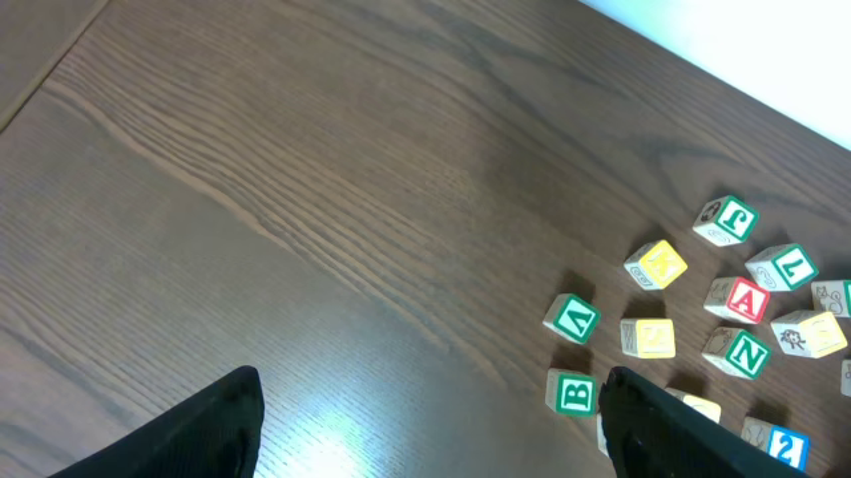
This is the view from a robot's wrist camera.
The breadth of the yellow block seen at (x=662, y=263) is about 2.9 cm.
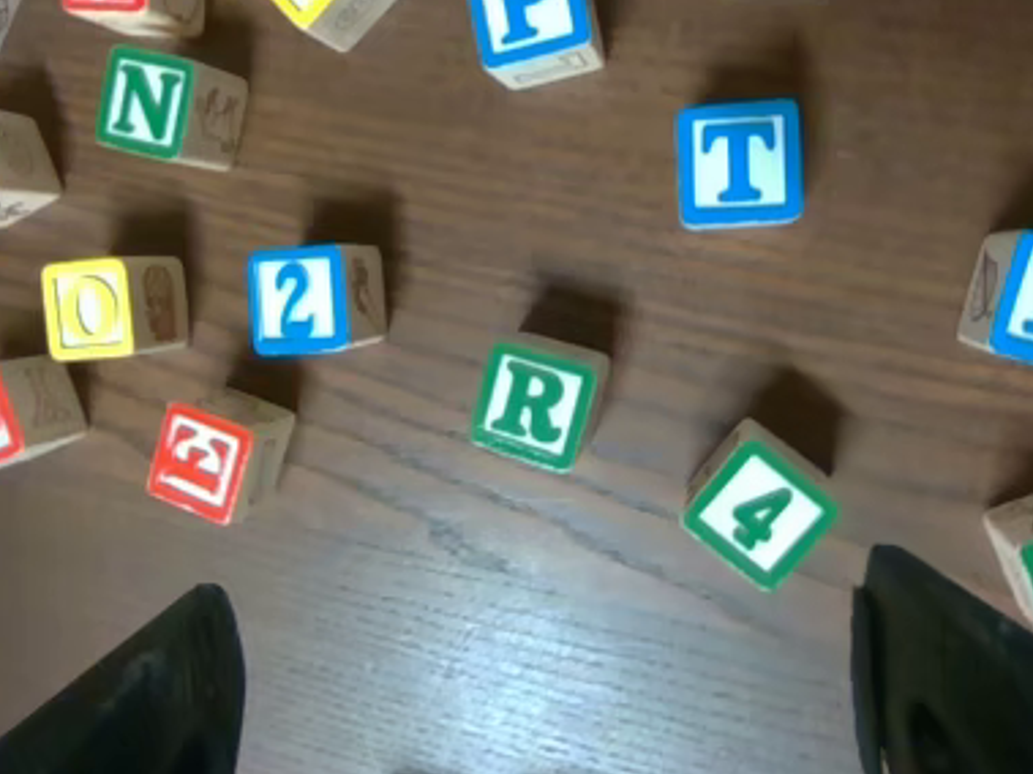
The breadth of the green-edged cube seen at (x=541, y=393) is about 3.2 cm.
